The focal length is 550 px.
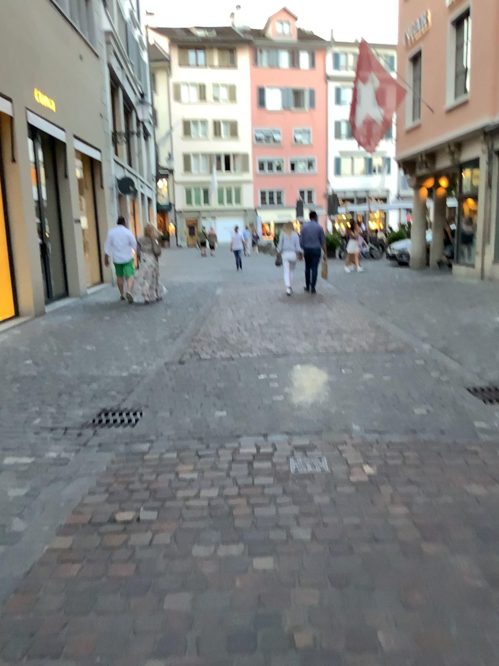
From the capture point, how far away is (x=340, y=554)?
2252mm

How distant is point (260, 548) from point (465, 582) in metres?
0.80

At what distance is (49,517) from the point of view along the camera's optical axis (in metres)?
2.71

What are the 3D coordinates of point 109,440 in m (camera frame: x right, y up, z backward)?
(-0.95, -0.77, -3.75)

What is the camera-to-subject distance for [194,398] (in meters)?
4.55

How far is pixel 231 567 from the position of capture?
86.3 inches

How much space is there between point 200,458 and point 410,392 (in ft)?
6.36

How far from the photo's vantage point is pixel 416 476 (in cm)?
296

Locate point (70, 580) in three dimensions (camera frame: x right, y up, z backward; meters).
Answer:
(-0.70, -1.00, -2.18)

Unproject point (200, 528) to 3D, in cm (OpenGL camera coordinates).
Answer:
(-22, -92, -250)

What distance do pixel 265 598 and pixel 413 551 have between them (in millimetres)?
669

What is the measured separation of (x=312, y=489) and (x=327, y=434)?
2.73 ft

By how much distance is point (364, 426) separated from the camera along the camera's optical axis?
3.76 meters

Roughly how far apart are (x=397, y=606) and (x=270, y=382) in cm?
295

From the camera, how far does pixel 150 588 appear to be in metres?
2.09

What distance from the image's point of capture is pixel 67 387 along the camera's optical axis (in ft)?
16.3

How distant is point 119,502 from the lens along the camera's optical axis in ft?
9.23
